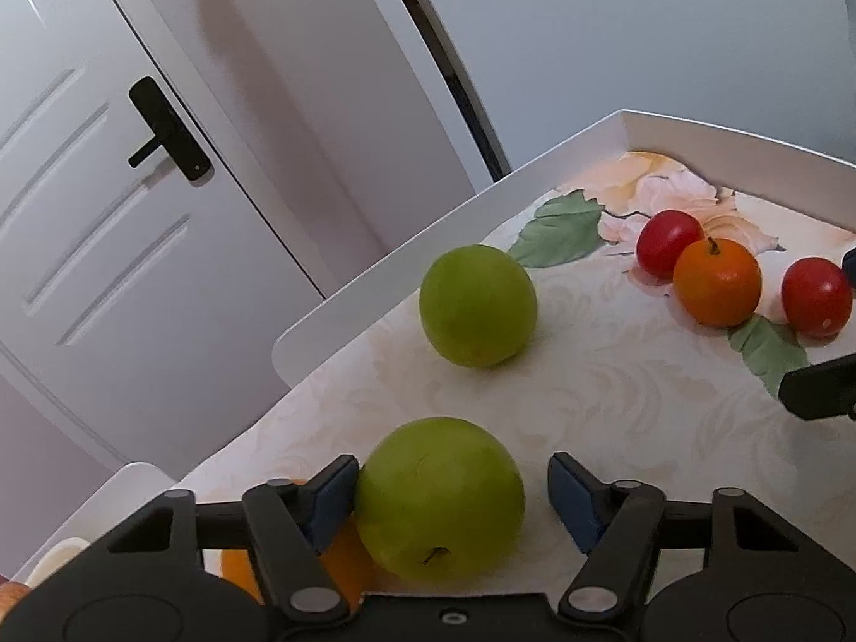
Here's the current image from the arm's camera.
- In the horizontal range covered by the green apple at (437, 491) and the orange at (718, 280), is the green apple at the right or left end?
= left
- Starting your eye at the orange at (718, 280) in the image and moving it to the green apple, does your gaze move left or right?
= left
